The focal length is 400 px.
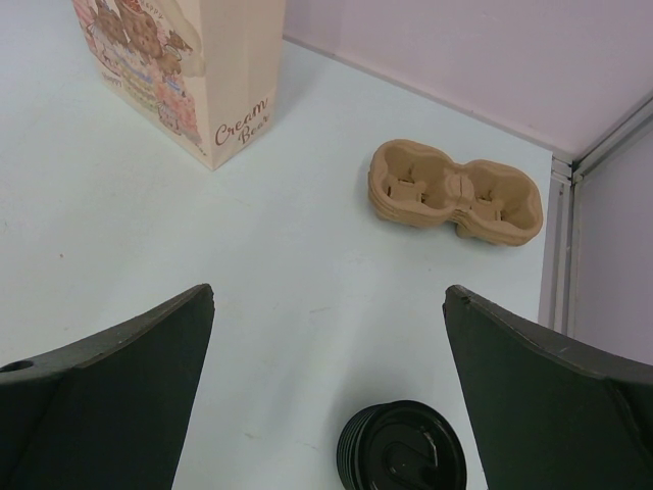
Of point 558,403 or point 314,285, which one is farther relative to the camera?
point 314,285

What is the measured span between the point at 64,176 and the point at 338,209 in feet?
1.047

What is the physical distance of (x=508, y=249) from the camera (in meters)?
0.521

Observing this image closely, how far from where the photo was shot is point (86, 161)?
1.527ft

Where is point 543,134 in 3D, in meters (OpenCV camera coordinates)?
(0.346, -0.185, 0.644)

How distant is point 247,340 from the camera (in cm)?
40.6

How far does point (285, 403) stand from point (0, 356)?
0.263 meters

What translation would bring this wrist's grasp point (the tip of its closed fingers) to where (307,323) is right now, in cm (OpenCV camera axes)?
(-2.4, 6.3, 27.6)

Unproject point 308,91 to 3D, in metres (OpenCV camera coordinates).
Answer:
(-0.033, -0.230, 0.586)

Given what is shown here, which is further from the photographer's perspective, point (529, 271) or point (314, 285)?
point (529, 271)

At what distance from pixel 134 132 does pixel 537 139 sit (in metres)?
0.606

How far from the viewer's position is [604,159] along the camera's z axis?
2.008ft

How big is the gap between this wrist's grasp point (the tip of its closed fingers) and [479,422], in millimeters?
65

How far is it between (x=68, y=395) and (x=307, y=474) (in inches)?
13.56

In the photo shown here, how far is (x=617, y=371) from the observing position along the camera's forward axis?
0.231ft

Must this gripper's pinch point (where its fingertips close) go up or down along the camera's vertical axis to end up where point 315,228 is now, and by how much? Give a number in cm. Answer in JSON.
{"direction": "up", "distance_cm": 4.0}

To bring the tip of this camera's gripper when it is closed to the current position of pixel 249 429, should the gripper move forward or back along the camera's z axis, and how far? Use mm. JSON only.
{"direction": "forward", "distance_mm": 219}

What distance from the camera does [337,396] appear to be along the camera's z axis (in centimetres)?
39.7

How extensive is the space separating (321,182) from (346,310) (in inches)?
6.79

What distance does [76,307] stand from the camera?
390 millimetres

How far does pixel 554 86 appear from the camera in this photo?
1.891ft

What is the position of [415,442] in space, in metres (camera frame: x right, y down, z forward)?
(0.068, 0.157, 0.320)

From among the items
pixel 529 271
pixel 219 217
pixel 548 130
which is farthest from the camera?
pixel 548 130

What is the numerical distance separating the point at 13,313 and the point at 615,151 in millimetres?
791

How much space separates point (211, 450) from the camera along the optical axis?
0.355 m

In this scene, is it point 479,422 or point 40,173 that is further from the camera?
point 40,173

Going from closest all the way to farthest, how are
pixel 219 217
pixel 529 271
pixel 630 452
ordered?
1. pixel 630 452
2. pixel 219 217
3. pixel 529 271
